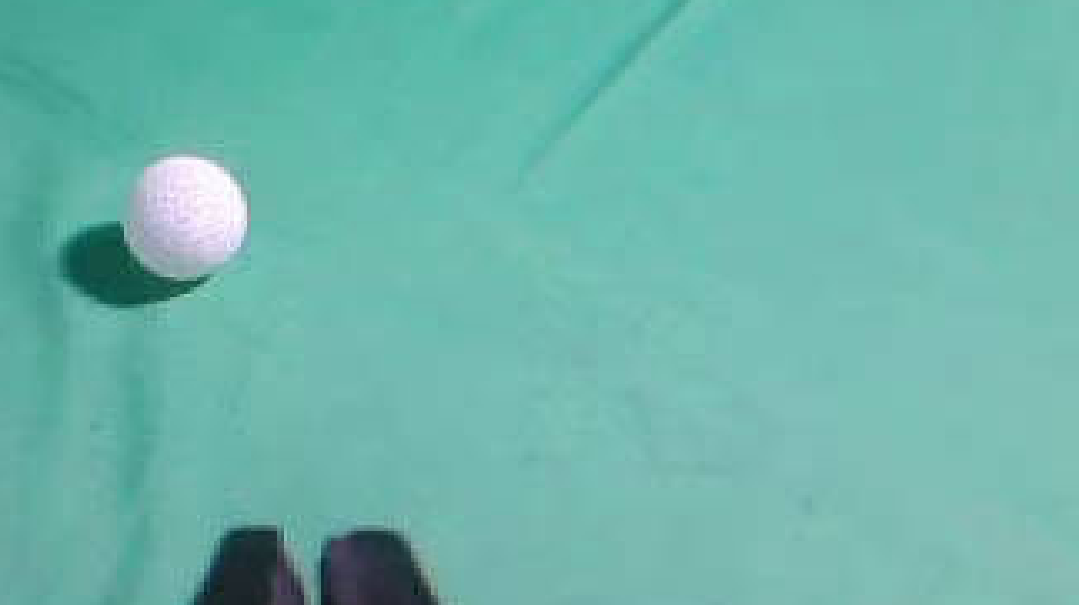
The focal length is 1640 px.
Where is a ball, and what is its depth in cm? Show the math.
Location: (188, 202)
Edge pixels: (185, 155), (185, 279)
Span in the image = 279 - 155 = 124 px
True span ≈ 4.0 cm
Depth = focal length · true span / span in the image = 1640 · 4.0 / 124 = 52.9 cm
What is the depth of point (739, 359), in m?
0.516
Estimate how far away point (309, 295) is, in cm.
53.9
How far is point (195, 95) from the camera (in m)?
0.619
